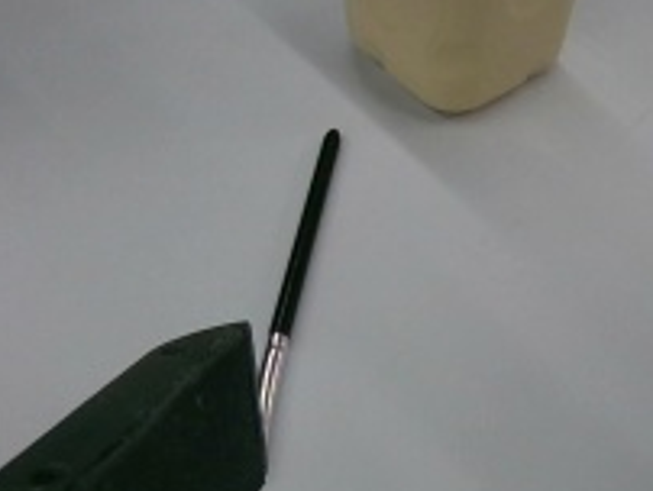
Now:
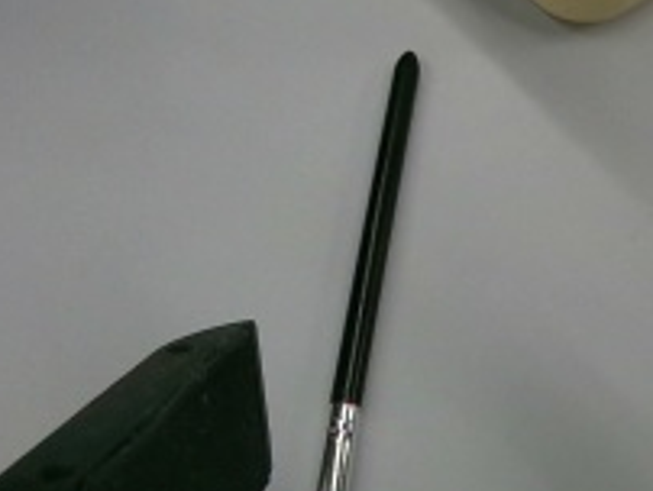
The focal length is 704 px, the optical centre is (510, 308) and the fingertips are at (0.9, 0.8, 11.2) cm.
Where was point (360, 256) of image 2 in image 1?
[285, 277]
